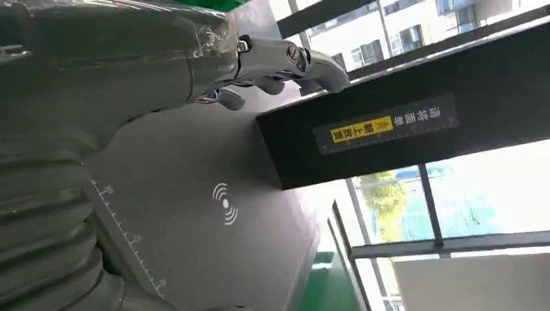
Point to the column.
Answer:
[389,129]

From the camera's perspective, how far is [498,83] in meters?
0.279
